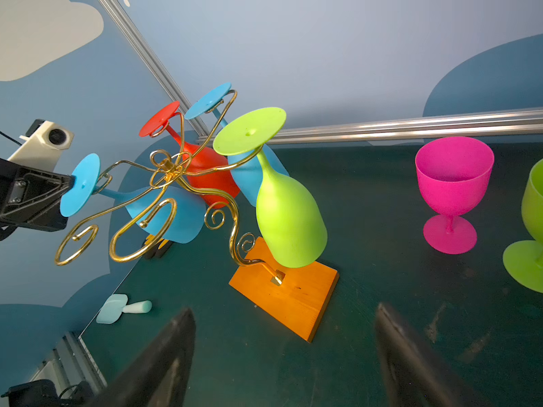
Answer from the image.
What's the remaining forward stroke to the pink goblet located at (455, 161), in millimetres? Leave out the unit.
253
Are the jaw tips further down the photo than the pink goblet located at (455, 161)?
yes
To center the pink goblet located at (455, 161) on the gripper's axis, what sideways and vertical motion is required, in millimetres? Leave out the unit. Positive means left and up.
(-263, -35)
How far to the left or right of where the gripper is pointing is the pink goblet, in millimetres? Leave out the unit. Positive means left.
-263
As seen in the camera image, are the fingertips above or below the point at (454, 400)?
above
